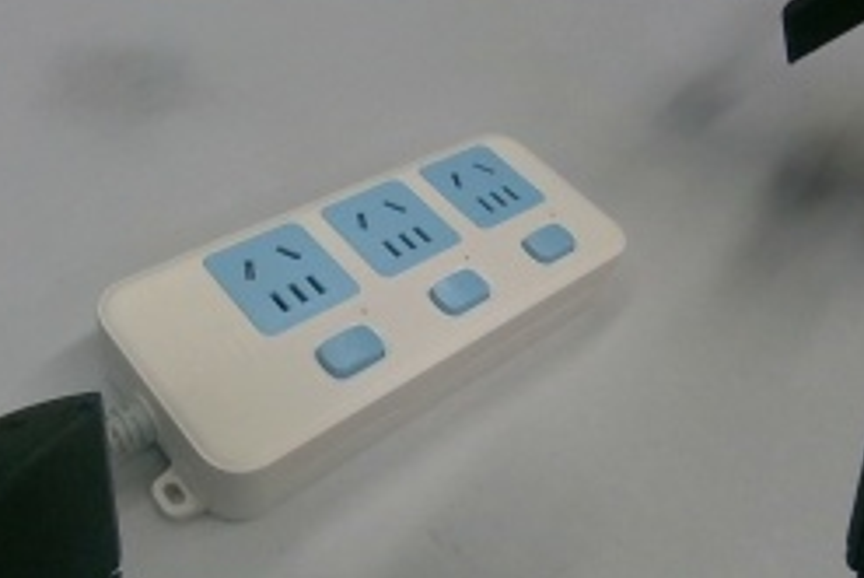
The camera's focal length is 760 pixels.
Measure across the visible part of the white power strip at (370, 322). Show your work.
Actual size ≈ 7.4 cm
Edge pixels: (320, 201), (409, 415)
Size in the image = √((409 - 320)² + (415 - 201)²) = 232 px
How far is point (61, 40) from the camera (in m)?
0.316
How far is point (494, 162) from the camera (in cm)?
27.2
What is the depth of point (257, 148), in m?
0.299
